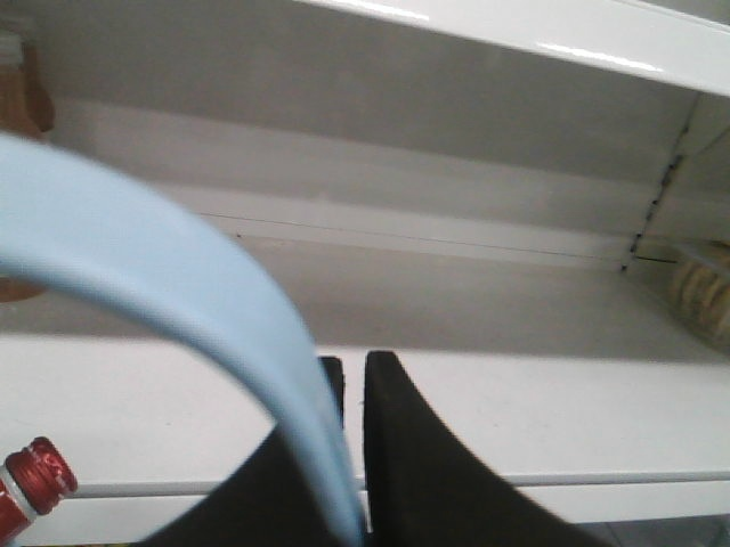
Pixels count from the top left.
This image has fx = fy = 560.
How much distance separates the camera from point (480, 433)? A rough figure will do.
In this image, the depth of point (480, 433) is roughly 419 mm.
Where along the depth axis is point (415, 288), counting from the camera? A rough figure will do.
Point (415, 288) lies at roughly 590 mm from the camera.
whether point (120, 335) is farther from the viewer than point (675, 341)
no
